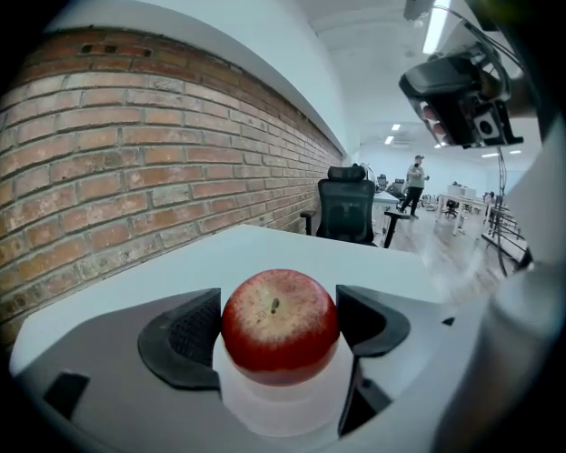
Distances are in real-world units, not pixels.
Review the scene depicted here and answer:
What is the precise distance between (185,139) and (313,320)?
1.671ft

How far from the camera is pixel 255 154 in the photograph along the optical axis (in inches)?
22.69

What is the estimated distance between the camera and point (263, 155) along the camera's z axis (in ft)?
2.051

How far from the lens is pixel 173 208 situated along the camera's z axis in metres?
0.326

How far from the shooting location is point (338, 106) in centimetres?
135.5

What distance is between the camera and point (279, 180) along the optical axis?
29.95 inches

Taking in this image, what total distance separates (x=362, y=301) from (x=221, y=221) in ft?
1.618

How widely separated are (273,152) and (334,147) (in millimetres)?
1737

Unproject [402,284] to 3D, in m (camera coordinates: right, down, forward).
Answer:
(0.202, 0.097, 0.177)

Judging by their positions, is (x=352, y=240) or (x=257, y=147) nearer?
(x=257, y=147)

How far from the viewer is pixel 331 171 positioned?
1.215 m

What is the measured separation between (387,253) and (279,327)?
0.311 m

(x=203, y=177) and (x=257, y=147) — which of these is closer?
(x=203, y=177)

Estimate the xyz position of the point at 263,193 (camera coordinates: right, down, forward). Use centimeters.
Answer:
(-9.8, -16.3, 65.6)

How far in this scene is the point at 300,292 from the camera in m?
0.087

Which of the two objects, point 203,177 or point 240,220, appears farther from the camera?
point 240,220

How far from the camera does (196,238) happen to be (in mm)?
398

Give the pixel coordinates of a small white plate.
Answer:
(283,415)
